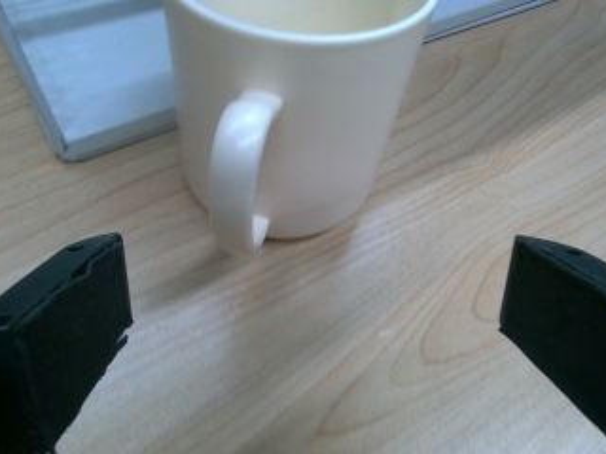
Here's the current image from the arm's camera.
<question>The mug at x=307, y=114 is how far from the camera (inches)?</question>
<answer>Maybe 4.5 in.</answer>
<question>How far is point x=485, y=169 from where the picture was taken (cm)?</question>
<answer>21.0 cm.</answer>
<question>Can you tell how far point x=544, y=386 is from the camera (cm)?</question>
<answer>Its depth is about 15.2 cm.</answer>
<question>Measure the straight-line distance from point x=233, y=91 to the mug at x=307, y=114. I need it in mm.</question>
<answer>Looks like 21 mm.</answer>
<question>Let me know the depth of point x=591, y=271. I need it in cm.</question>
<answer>7.5 cm or so.</answer>
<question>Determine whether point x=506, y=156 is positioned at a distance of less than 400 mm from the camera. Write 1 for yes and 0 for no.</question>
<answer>1</answer>
